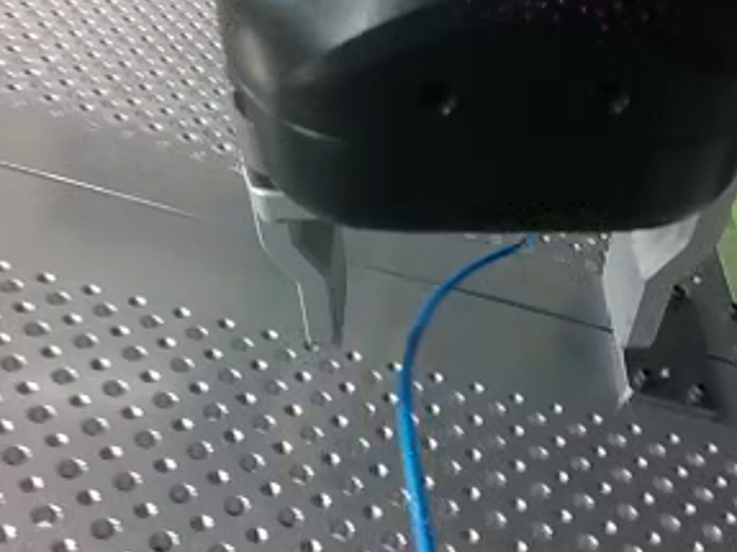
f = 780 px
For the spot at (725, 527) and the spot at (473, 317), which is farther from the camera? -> spot at (473, 317)
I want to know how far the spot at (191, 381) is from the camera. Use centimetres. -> 33.0
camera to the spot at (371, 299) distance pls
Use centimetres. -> 39.3
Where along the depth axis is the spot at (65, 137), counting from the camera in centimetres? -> 43.6
